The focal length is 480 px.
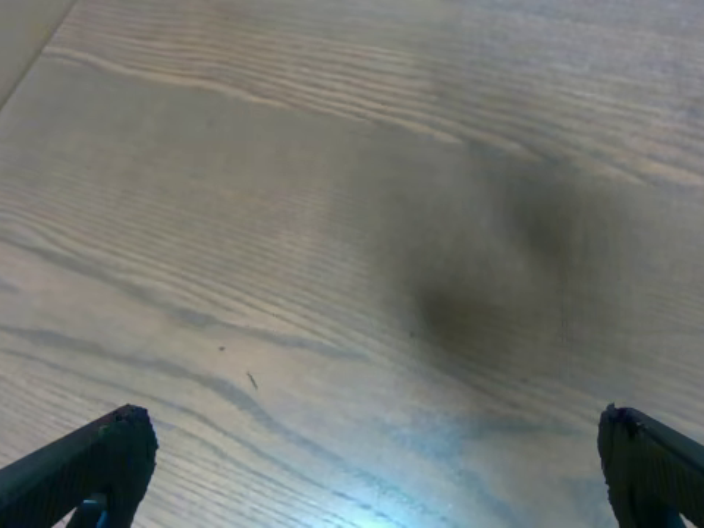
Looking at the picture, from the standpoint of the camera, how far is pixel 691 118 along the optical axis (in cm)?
34.4

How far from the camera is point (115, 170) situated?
0.429m

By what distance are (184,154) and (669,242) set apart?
1.271 ft

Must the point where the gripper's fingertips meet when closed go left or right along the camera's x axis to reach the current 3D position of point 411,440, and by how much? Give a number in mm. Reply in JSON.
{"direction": "right", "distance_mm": 35}

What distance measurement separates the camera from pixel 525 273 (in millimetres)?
328

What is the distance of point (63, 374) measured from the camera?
1.211ft

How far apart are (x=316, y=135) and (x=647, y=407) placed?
312 millimetres

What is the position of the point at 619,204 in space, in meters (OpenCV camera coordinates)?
(0.192, -0.043, 0.332)

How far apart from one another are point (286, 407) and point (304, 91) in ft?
0.871

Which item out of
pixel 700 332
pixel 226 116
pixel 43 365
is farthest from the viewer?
pixel 226 116

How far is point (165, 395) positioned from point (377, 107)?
0.279 meters

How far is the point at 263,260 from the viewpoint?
0.370 metres

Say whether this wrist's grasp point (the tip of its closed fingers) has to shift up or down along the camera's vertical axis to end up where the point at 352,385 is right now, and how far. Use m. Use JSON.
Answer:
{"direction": "down", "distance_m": 0.049}

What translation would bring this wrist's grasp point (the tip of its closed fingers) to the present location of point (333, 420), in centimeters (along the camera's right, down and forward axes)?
(-1.5, 7.1, 22.4)

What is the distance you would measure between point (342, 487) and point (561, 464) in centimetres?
13.7

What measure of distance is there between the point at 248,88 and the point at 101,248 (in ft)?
0.615

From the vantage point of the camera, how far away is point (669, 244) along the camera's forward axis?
31.6 centimetres

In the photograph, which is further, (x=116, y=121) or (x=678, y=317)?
(x=116, y=121)

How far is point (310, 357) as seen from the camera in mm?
338

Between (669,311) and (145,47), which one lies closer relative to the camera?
(669,311)

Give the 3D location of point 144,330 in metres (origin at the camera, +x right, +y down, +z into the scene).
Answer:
(-0.158, 0.051, 0.369)

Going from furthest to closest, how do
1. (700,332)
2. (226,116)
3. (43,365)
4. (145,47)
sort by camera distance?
1. (145,47)
2. (226,116)
3. (43,365)
4. (700,332)

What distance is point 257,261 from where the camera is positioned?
1.217 feet

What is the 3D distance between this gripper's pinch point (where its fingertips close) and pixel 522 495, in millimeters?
238

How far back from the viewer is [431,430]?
0.305m

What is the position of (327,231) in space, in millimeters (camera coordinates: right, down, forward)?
(-18, -25, 369)
